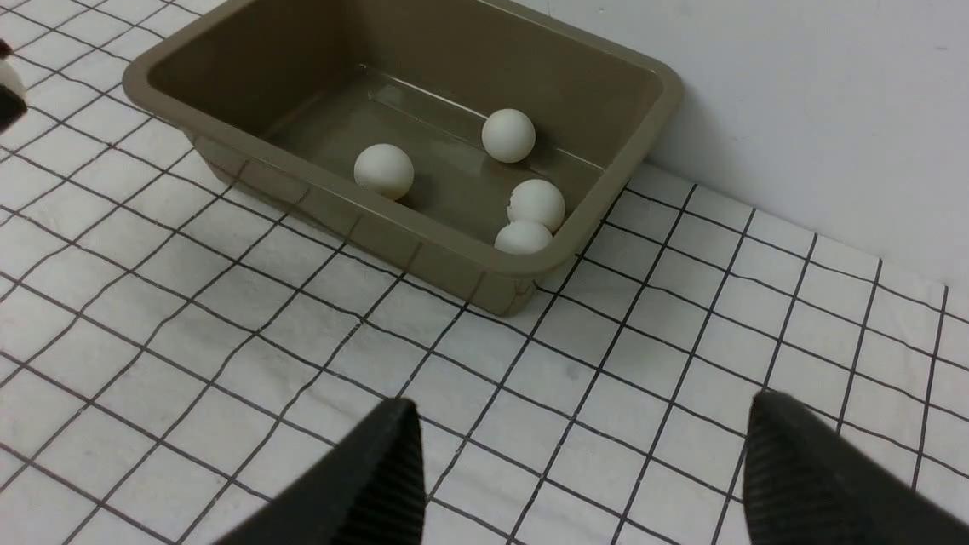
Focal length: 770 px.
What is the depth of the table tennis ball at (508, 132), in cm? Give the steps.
Real size ≈ 3.9 cm
Edges: (508, 109), (508, 163)
Size in the image = 163 − 109 = 54 px
Distance = focal length × real size ÷ size in the image = 770 × 3.9 ÷ 54 = 55.6 cm
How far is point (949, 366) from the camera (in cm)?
50.8
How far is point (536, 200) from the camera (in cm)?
51.2
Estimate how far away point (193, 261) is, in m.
0.49
